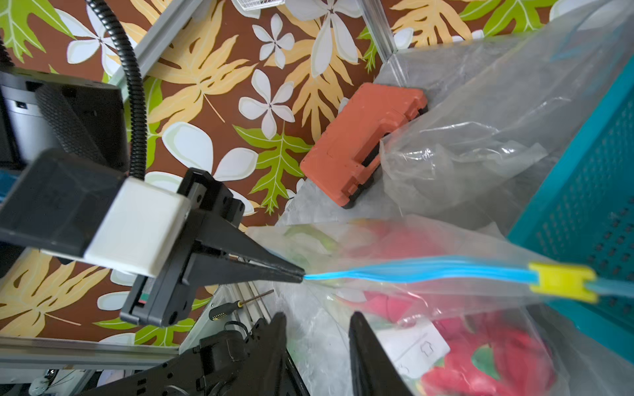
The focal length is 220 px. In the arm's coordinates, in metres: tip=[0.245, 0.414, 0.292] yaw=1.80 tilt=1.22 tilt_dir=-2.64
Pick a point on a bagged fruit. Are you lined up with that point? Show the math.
Bagged fruit: pixel (479, 363)
Going straight down, the gripper lands at: (417, 354)
Error right in the image ≈ 0.038 m
Error up in the image ≈ -0.005 m
Image right, in the arm's axes = (cos(yaw), sin(yaw)) = (cos(1.80), sin(1.80)) = (-0.227, 0.974)
Image up, in the arm's axes = (-sin(yaw), cos(yaw)) = (-0.974, -0.227)
Move = error right × image right + error up × image up = 0.038 × (-0.227, 0.974) + (-0.005) × (-0.974, -0.227) = (-0.004, 0.038) m
New position = tip + move = (0.245, 0.414) + (-0.004, 0.038) = (0.241, 0.452) m
Distance to move = √((-0.004)² + 0.038²) = 0.038 m
Lined up (within 0.02 m)? 0.038 ≥ 0.02, so no
